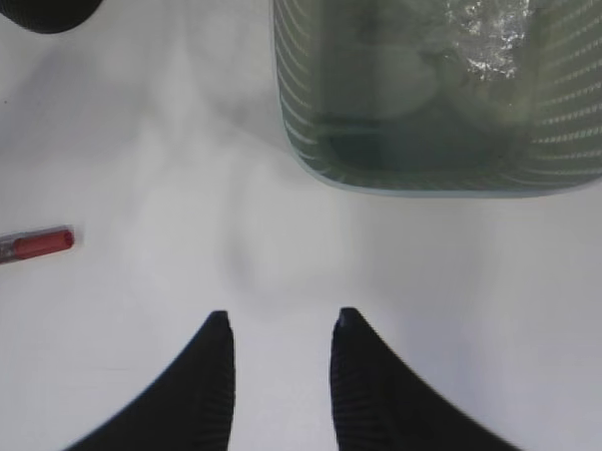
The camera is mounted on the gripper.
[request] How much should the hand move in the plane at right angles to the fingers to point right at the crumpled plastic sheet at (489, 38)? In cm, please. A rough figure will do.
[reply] 12 centimeters to the right and 5 centimeters up to line up with the crumpled plastic sheet at (489, 38).
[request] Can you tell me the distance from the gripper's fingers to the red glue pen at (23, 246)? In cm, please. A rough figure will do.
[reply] 24 centimeters in a straight line.
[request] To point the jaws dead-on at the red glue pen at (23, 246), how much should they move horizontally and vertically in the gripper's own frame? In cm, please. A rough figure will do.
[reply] The sideways and vertical offset from the gripper's axis to the red glue pen at (23, 246) is 16 centimeters to the left and 7 centimeters down.
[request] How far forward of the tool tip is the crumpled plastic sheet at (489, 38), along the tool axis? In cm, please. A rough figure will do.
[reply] Close to 19 centimeters.
